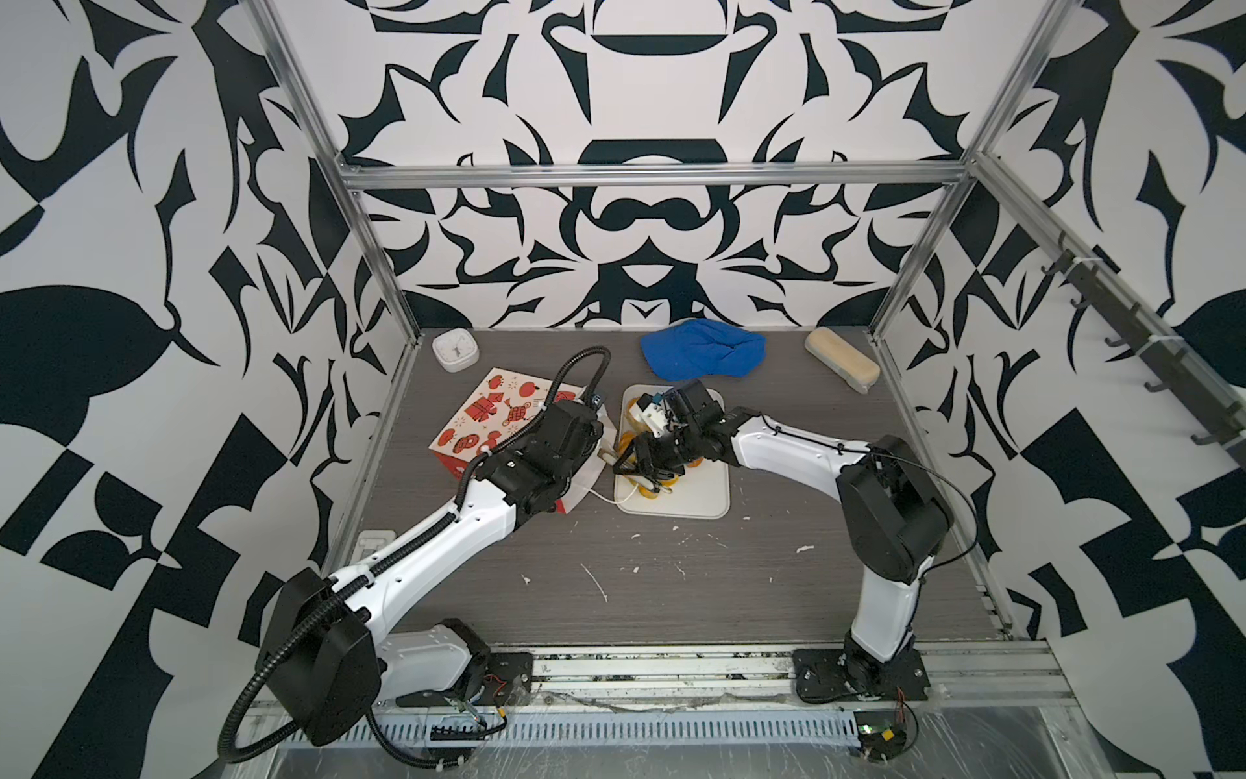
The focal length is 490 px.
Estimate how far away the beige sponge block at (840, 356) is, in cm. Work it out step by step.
Edge pixels: (807, 330), (874, 382)
Actual size ≈ 18.7 cm
Size in the image = √((874 − 807)² + (382 − 330)²) = 85 px
Distance = focal length × actual size ÷ size in the image = 490 × 18.7 ÷ 85 = 107.8 cm
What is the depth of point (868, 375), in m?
1.107
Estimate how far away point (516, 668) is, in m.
0.755
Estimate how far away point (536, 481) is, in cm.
56.4
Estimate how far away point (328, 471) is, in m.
0.928
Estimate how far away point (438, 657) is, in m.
0.587
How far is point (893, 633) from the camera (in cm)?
60.0
